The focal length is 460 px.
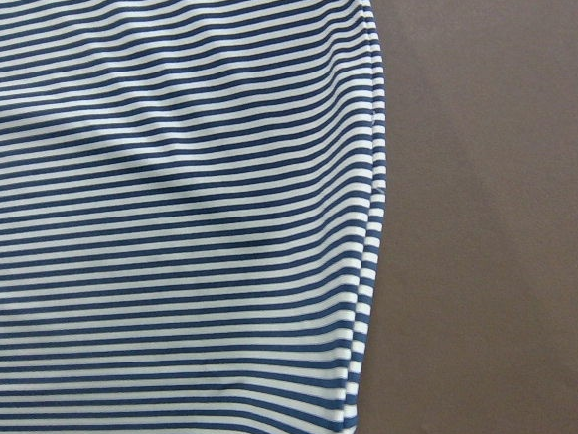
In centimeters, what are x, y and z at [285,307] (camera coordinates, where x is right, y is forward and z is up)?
(-0.2, 21.1, -4.2)

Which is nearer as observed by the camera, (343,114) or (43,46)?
(343,114)

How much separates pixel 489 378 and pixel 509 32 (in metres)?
0.161

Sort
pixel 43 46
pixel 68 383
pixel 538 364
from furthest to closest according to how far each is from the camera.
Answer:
pixel 43 46 > pixel 68 383 > pixel 538 364

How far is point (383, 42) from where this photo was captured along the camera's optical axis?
0.733 feet

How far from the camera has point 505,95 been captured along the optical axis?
0.696 feet

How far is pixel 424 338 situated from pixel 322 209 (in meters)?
0.076

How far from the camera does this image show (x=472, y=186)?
0.212 meters

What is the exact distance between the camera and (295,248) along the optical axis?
21.7 centimetres

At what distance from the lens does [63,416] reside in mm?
224

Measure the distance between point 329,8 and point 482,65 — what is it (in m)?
0.080

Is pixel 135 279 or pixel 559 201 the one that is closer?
pixel 559 201

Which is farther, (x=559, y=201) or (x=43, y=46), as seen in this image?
(x=43, y=46)

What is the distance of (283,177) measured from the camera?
225 mm

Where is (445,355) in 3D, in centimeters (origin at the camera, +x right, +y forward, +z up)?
(7.2, 20.9, -6.3)

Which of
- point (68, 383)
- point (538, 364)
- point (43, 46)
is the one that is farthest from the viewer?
point (43, 46)

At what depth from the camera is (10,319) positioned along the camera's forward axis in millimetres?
240

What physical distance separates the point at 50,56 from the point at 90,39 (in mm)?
27

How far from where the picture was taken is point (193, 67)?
240 mm

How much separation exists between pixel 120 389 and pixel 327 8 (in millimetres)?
212

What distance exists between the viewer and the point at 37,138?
0.820 ft

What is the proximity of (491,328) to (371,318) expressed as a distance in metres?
0.054

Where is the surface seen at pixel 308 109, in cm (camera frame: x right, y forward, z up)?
(1.0, 22.8, 5.3)
